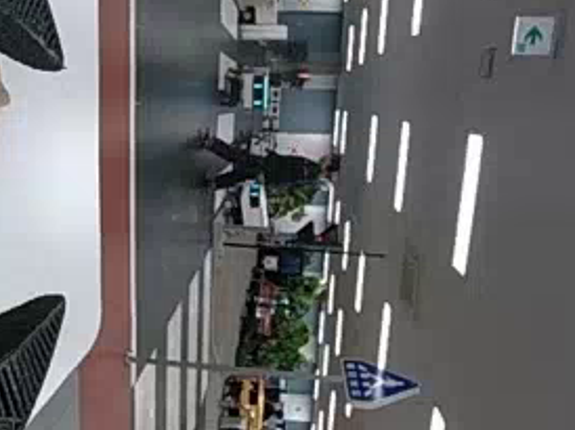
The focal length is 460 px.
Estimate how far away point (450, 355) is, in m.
4.249
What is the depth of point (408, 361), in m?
5.642
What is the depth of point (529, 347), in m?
2.908
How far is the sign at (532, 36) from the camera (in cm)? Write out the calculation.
True span ≈ 23.2 cm
Opposite edges: (513, 36), (552, 36)
Apparent span = 552 − 513 = 39 px
Distance from the camera = focal length × true span / apparent span = 460 × 23.2 / 39 = 273.6 cm
